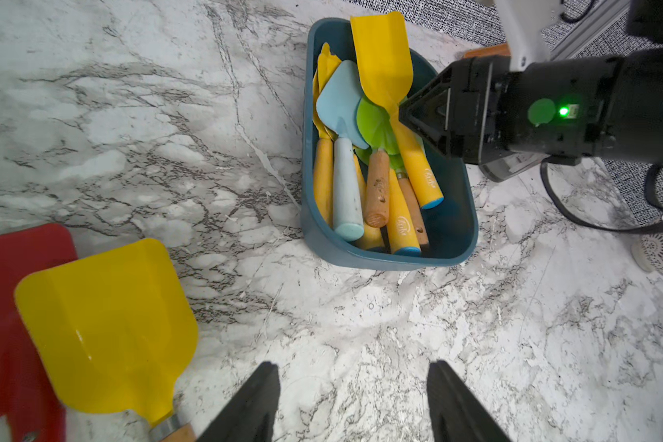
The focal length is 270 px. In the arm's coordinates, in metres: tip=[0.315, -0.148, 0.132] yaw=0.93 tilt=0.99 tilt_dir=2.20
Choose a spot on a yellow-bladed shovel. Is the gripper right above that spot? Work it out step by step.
Yellow-bladed shovel: at (111, 326)
Going straight down, the gripper lands at: (280, 366)
Offset right in the image ~ -0.103 m
Offset up in the image ~ 0.021 m
Image right, in the arm's axes = (cos(yaw), sin(yaw)) = (cos(0.93), sin(0.93)) = (0.598, 0.802)
Image up, in the arm's axes = (-sin(yaw), cos(yaw)) = (-0.802, 0.598)
Move = offset right * image right + offset up * image up = -0.103 * (0.598, 0.802) + 0.021 * (-0.802, 0.598) = (-0.078, -0.070) m
Goal = tip + move = (0.315, -0.148) + (-0.078, -0.070) = (0.237, -0.218) m
Length of the move = sqrt((-0.078)**2 + (-0.070)**2) = 0.105 m
Lined up (within 0.02 m)? 0.105 >= 0.02, so no
